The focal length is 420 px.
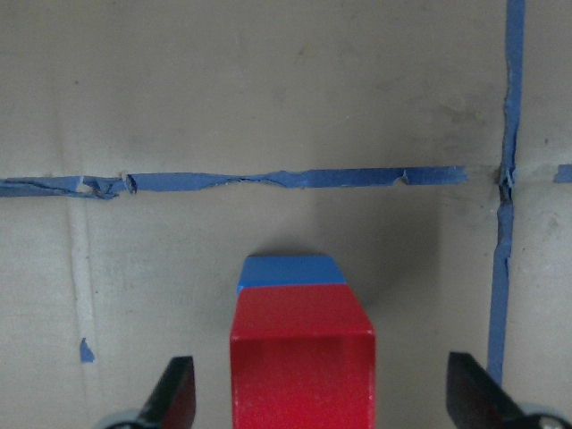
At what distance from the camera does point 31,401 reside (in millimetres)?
244

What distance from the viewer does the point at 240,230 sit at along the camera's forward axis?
0.231 m

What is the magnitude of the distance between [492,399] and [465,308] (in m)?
0.138

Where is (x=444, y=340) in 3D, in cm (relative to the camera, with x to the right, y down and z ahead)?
(9.2, 7.5, 24.5)

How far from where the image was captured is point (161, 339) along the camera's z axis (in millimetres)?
240

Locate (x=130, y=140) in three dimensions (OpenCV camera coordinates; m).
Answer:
(-0.084, -0.039, 0.221)

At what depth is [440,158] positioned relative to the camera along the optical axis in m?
0.228

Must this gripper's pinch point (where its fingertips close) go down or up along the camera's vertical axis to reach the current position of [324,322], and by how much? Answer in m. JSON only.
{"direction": "up", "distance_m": 0.020}

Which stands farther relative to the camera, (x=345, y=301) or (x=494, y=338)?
(x=494, y=338)

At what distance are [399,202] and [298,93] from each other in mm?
81

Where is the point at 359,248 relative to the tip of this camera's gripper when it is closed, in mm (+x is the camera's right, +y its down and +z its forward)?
(29, -39, 74)

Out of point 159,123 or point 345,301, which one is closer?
point 345,301

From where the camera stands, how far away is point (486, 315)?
0.799 ft

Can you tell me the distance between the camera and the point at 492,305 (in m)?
0.243

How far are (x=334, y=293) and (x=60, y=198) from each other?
0.157m

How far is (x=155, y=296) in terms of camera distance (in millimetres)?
235

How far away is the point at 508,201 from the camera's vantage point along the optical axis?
23.3 centimetres

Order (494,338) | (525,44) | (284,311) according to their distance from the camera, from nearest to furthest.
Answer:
(284,311) < (525,44) < (494,338)

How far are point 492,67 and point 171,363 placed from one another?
0.212 metres

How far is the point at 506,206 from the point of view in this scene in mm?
233

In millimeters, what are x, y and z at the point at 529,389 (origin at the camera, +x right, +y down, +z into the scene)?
(148, 107, 252)

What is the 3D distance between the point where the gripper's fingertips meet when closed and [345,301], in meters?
0.026

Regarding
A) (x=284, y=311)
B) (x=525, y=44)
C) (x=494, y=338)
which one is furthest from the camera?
(x=494, y=338)

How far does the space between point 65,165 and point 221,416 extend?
6.66 inches

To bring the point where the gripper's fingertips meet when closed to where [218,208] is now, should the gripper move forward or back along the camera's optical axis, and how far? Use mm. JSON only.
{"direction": "forward", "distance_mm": 68}

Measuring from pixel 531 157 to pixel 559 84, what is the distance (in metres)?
0.041

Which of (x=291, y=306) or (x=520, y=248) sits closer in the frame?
(x=291, y=306)
